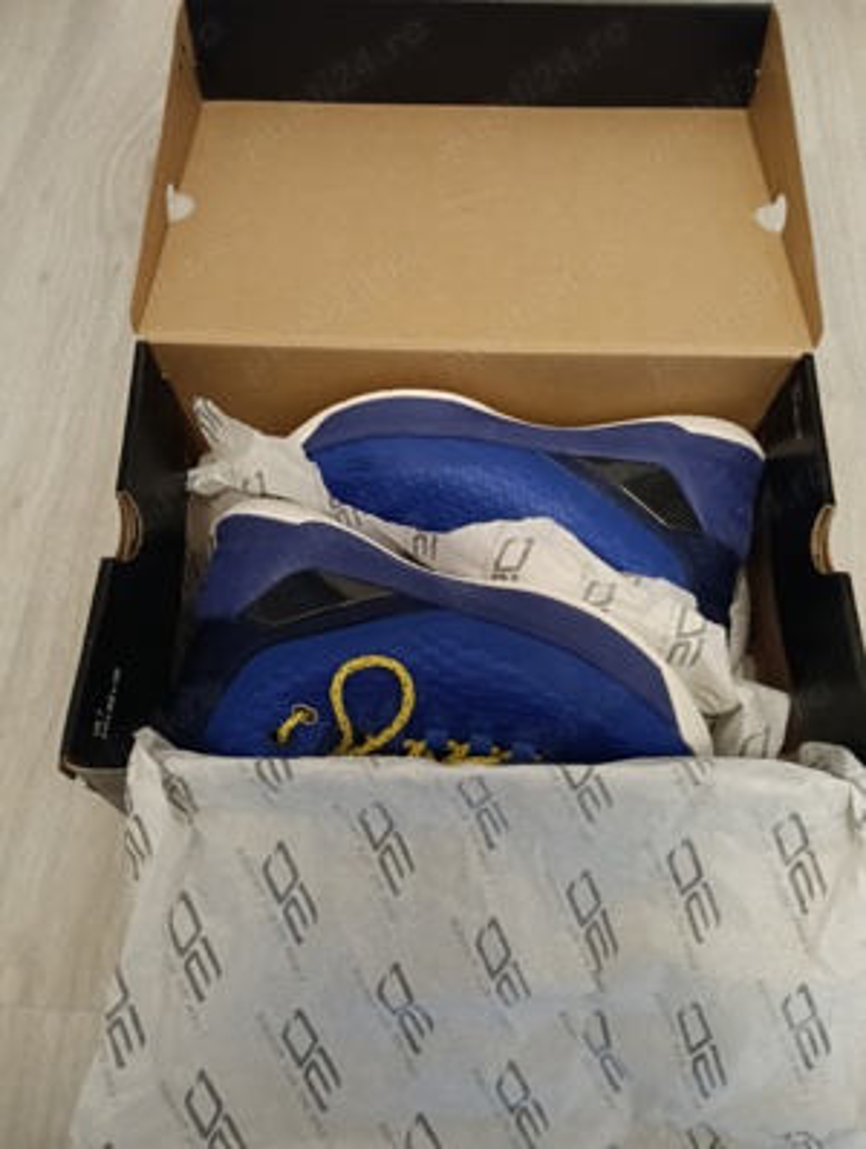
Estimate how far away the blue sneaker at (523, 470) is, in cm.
49.9
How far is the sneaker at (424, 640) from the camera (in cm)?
46.1
